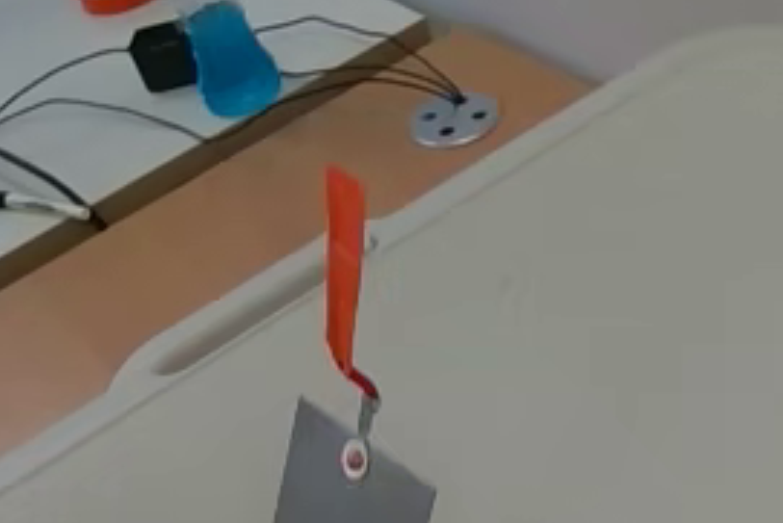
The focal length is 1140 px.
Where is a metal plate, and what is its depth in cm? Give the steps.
Pixel: (443, 122)
Edge pixels: (411, 119), (498, 119)
Size in the image = 498 - 411 = 87 px
True size ≈ 7.3 cm
Depth = focal length × true size / size in the image = 1140 × 7.3 / 87 = 95.7 cm
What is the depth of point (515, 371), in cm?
40.1
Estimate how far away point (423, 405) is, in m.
0.398
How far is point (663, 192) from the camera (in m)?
0.452
